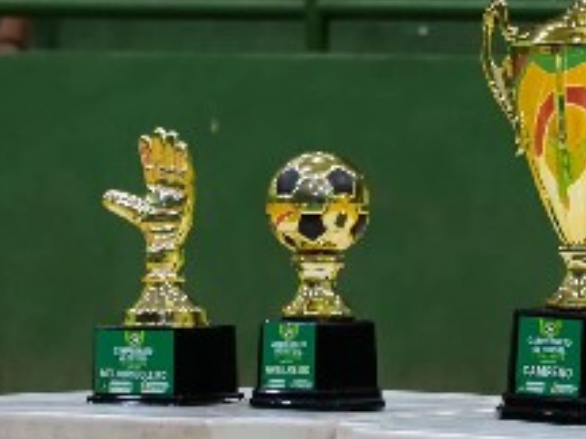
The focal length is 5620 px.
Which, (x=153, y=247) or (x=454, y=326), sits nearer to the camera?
(x=153, y=247)

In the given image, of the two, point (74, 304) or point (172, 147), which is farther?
point (74, 304)

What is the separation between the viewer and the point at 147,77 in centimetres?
1715

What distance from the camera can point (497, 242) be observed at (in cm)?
1657

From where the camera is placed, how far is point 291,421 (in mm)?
7910

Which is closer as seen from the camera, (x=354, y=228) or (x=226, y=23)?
(x=354, y=228)

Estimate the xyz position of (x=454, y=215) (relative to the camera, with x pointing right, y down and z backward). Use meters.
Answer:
(0.48, -0.01, -16.63)

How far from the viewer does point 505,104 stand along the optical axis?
8.20 m

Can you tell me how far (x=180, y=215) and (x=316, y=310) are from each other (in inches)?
13.9

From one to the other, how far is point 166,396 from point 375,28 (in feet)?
32.2

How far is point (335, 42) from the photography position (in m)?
18.0

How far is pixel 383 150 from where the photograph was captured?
54.8ft

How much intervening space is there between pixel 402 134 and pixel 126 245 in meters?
1.09

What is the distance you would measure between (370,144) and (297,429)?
886cm

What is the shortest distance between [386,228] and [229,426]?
8865 millimetres

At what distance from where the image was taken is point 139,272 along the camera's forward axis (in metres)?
17.2

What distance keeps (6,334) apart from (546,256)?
77.8 inches

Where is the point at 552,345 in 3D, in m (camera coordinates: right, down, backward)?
(0.36, 0.18, -7.88)

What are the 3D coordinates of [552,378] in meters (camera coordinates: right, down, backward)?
(0.36, 0.22, -7.87)

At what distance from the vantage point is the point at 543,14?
16135 millimetres

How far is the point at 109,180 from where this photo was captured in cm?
1729
